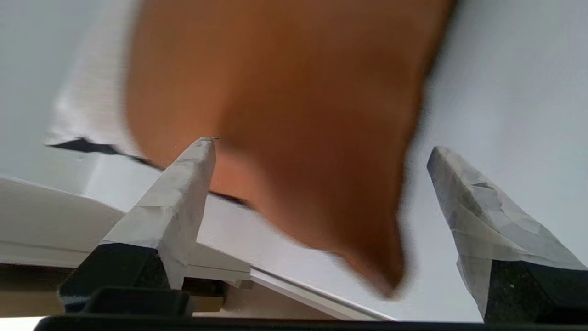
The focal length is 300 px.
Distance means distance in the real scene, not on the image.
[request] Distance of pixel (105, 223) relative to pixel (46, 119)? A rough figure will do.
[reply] approximately 18 cm
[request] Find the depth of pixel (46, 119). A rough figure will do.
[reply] approximately 41 cm
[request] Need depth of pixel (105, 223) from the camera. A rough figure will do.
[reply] approximately 49 cm
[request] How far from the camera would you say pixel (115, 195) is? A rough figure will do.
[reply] approximately 39 cm
